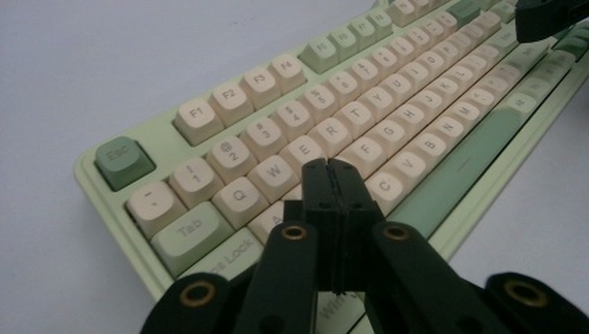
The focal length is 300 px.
The point at (86, 27) and the point at (309, 149): which is further from the camera? Answer in a sentence. Answer: Checking the point at (86, 27) against the point at (309, 149), the farther from the camera turns out to be the point at (86, 27).
Check whether the distance from the camera to the point at (292, 116) exceeds 90 mm. True or false? Answer: true
Find the distance between the point at (503, 233) and the camera. Answer in a sentence. Answer: The point at (503, 233) sits 159 mm from the camera.
checking depth order, the point at (45, 213) or the point at (574, 149) nearer the camera? Answer in a sentence. Answer: Between the point at (574, 149) and the point at (45, 213), the nearer to the camera turns out to be the point at (45, 213).
Along the viewing direction, how far away is the point at (47, 96)? Answer in a sentence. Answer: The camera is separated from the point at (47, 96) by 194 mm.
Measure the straight-line distance from the point at (292, 116) to the point at (47, 96). Answer in a sentence. Answer: Between the point at (292, 116) and the point at (47, 96), the distance is 166 mm.
